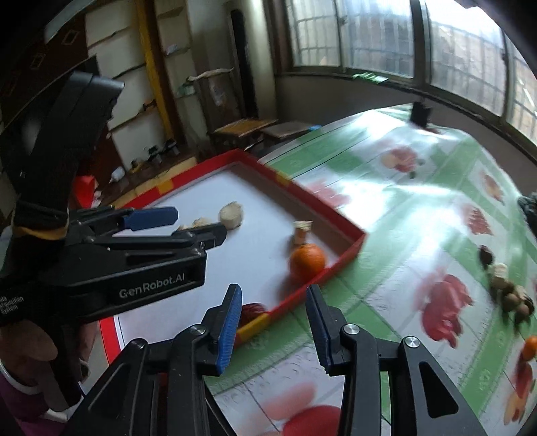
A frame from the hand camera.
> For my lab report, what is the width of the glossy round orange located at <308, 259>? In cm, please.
That'd be about 3.3 centimeters.
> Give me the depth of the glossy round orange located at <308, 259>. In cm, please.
The camera is 16.6 centimeters from the glossy round orange located at <308, 259>.
